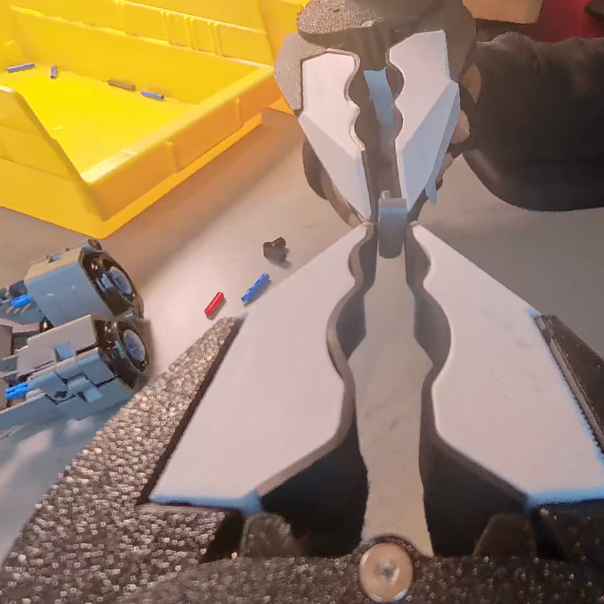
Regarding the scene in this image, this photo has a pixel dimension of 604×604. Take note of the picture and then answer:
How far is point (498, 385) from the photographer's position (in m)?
0.076

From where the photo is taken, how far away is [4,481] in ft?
0.742

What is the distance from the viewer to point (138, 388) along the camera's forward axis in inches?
9.95

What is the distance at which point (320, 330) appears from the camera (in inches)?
3.72

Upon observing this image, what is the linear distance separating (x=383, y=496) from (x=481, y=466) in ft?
0.490

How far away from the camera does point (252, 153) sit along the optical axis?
40.1 centimetres

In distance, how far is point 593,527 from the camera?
0.056m

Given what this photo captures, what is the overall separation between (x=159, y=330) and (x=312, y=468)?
0.220 m

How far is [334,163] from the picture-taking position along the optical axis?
169 millimetres

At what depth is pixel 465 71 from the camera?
0.172 m

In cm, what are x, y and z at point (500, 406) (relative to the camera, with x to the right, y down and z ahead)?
(3.3, 1.7, 7.3)

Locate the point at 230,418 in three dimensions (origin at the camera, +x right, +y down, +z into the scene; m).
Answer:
(-0.010, 0.018, 0.080)

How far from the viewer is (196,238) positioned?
0.329 meters

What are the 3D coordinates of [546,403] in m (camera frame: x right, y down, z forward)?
(0.041, 0.017, 0.071)
